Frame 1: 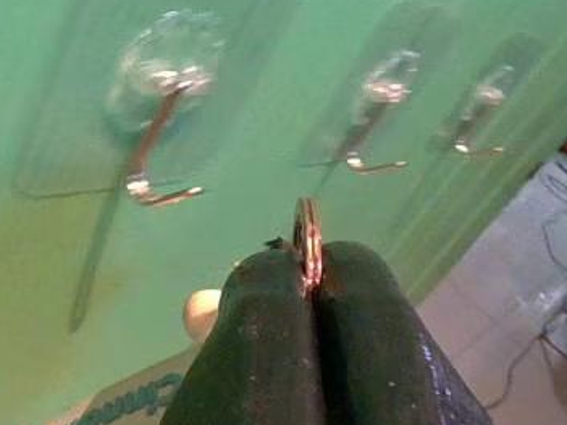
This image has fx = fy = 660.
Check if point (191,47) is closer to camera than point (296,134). Yes.
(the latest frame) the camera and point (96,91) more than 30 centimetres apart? No.
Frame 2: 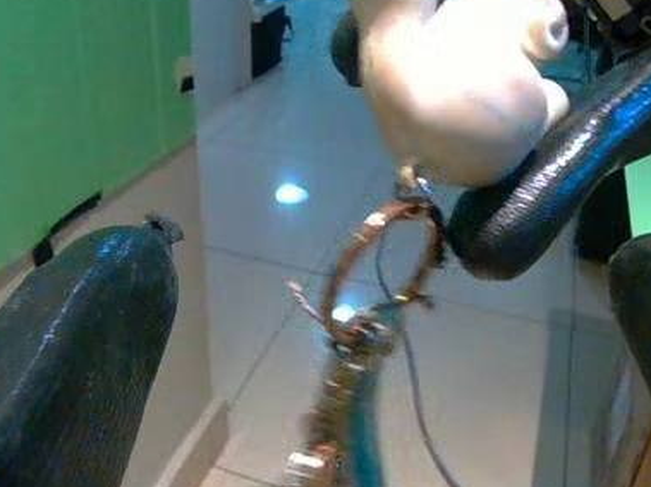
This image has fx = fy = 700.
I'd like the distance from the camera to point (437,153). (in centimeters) 10.8 centimetres.
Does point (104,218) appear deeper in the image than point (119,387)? Yes.
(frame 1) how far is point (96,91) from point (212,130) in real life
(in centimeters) 3.8 centimetres.
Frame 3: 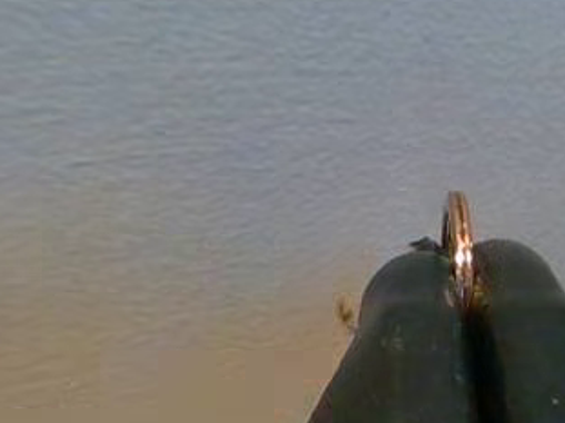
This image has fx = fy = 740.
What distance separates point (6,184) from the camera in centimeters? 15.7 centimetres.
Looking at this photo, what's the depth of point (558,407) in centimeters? 6.0 centimetres.
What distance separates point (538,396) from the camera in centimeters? 6.2 centimetres.
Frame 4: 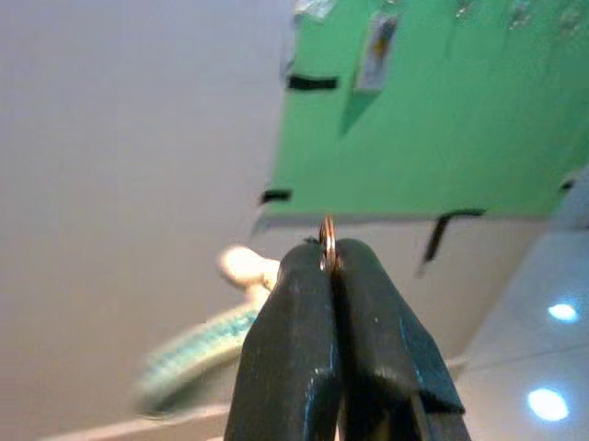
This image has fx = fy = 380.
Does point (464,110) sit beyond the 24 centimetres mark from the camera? Yes.
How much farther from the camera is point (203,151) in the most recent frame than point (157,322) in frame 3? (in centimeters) 28.7 centimetres.
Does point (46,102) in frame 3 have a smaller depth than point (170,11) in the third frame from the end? Yes.
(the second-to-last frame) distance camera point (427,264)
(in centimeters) 8.5 centimetres.
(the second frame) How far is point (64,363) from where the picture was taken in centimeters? 6.9 centimetres.
